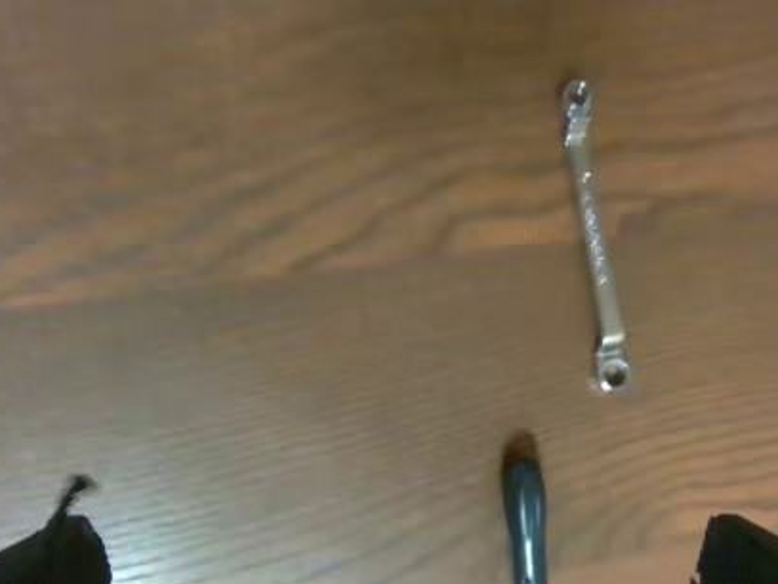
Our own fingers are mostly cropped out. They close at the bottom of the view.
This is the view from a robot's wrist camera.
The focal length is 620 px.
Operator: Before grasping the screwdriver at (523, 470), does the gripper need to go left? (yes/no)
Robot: No
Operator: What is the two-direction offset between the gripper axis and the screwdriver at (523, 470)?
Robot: 6.4 centimeters right and 12.3 centimeters down
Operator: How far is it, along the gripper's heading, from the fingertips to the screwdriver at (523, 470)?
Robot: 19.3 centimeters
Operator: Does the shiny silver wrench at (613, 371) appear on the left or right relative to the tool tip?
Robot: Right
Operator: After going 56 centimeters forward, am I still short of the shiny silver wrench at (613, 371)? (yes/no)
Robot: No
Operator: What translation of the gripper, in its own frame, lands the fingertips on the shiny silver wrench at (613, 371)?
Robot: 11.7 centimeters right, 8.5 centimeters down and 23.2 centimeters forward
